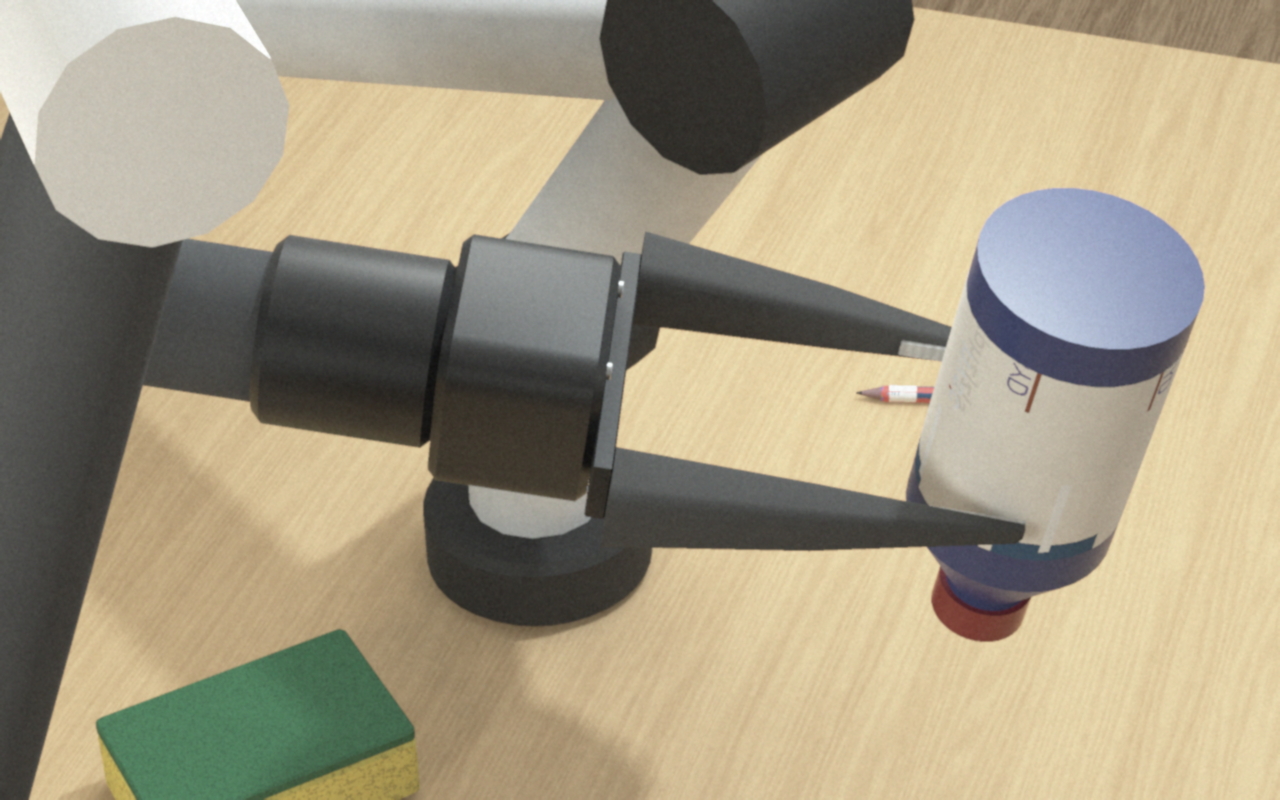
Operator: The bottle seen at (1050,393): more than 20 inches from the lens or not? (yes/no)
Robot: yes
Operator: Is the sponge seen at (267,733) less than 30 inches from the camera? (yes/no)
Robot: no
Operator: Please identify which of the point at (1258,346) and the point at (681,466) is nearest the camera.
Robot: the point at (681,466)
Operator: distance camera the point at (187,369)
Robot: 32.1 inches
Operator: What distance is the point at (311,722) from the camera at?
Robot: 43.0 inches
